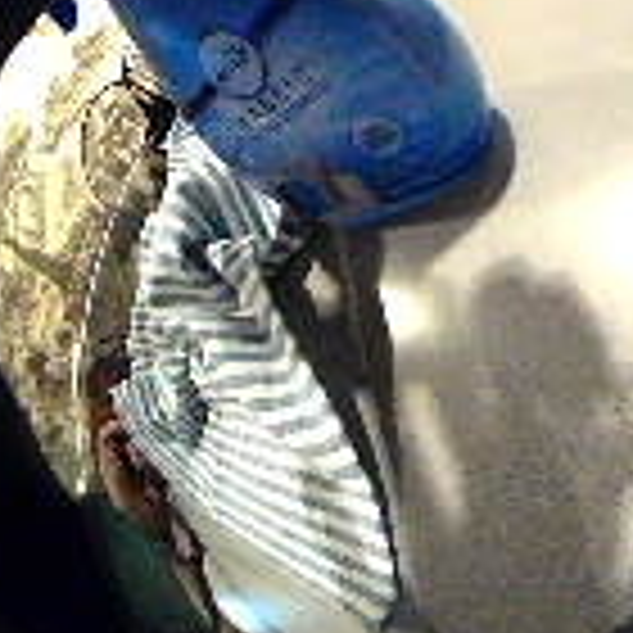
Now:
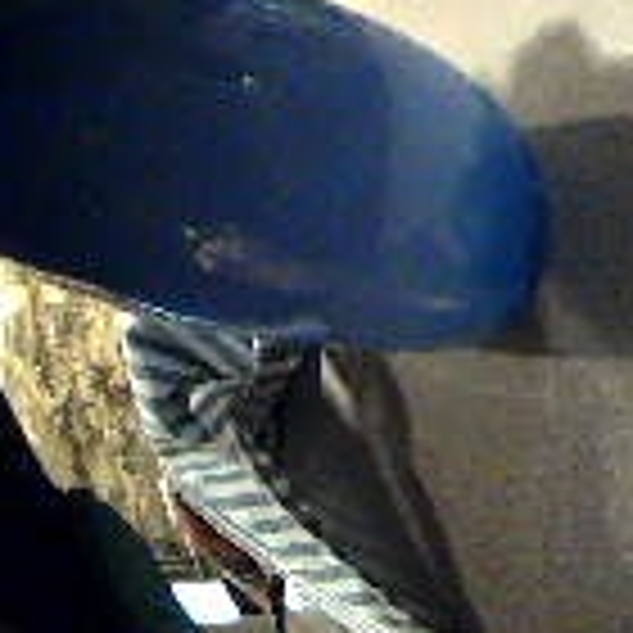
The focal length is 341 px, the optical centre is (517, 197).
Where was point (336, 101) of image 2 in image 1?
[435, 24]
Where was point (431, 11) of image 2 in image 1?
hidden
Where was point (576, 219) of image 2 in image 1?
[504, 129]
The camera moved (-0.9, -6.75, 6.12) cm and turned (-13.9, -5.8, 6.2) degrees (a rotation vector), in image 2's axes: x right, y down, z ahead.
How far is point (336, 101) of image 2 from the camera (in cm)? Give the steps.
In image 1: (435, 24)
Lens distortion: too large to triangulate
Estimated depth ≈ 2.5 cm
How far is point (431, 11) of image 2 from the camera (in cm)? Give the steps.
In image 1: hidden, so can't triangulate
Estimated depth ≈ 12.2 cm
